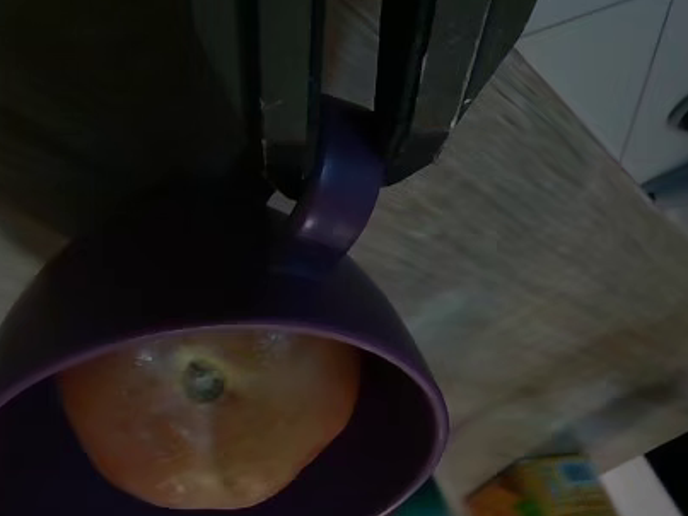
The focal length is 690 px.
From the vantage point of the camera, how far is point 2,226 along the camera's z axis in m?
0.168

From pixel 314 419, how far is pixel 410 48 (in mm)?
86

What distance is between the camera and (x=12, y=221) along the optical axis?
0.168 m

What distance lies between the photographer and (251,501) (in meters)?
0.142

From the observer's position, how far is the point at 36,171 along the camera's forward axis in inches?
6.25

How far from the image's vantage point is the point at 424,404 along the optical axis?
0.143 metres

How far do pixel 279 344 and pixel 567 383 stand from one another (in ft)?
0.873

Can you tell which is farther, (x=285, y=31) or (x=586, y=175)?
(x=586, y=175)

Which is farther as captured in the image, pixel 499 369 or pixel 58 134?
pixel 499 369

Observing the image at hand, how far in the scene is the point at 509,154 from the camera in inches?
8.28

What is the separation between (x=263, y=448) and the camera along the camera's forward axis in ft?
0.451

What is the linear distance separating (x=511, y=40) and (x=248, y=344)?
0.246 ft

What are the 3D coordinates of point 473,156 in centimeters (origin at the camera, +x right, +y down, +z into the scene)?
(3.7, -3.0, 20.6)

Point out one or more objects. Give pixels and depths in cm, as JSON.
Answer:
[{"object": "handle", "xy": [333, 181], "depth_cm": 9.0}, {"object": "round orange-brown fruit", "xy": [205, 414], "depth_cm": 13.3}]

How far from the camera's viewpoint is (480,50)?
77 millimetres

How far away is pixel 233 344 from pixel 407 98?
0.211 ft

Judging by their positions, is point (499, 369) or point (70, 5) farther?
point (499, 369)

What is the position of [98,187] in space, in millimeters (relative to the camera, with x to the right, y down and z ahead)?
(-62, -18, 168)
